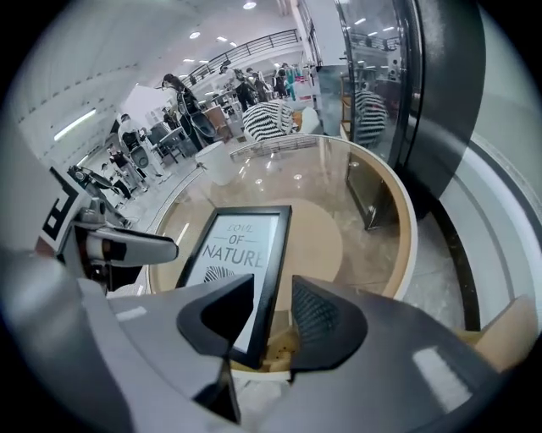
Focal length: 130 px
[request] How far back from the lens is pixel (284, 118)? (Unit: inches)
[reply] 46.0in
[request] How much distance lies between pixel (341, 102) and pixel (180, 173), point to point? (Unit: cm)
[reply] 292.8cm
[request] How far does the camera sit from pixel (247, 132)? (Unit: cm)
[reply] 125.4cm
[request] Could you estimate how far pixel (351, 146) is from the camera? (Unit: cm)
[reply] 29.6cm
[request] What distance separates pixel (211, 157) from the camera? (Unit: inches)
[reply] 10.0in
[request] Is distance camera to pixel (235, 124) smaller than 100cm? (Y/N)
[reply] N
